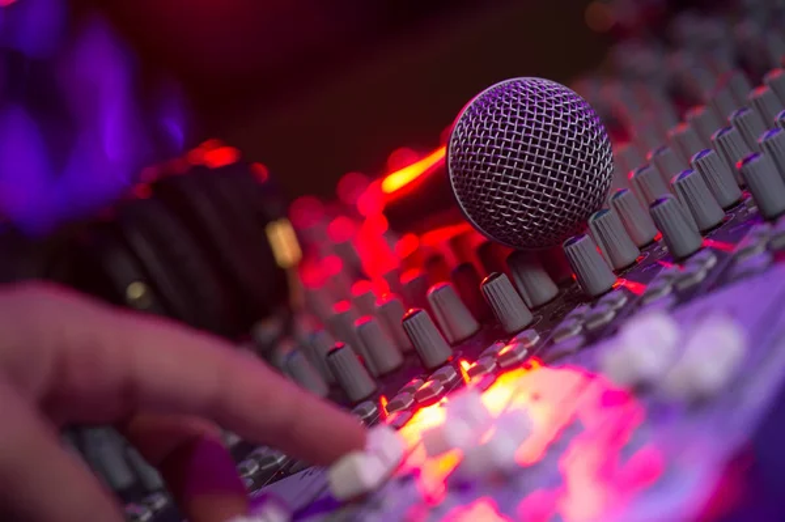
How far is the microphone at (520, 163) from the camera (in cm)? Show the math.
Edge pixels: (530, 77), (530, 249)
Physical size across the line of sight ≈ 5.1 cm
Size in the image = 249 − 77 = 172 px
Focal length ≈ 1530 px
Distance = focal length × physical size / size in the image = 1530 × 5.1 / 172 = 45.4 cm
